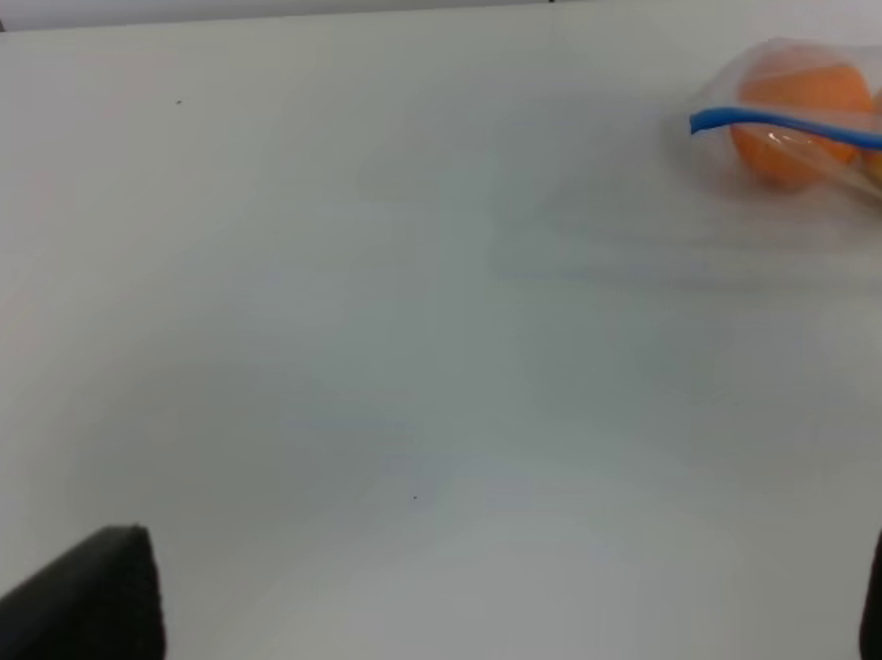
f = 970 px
The blue zipper strip — how much sideways and how much up or down to line up (centimetres)? Reply in plain English. -> You'd go 10.3 centimeters right and 0.1 centimeters up.
if the hand moves 25 centimeters straight ahead, does it still fall short of the blue zipper strip
Write 1 for yes and 0 for no. -> 1
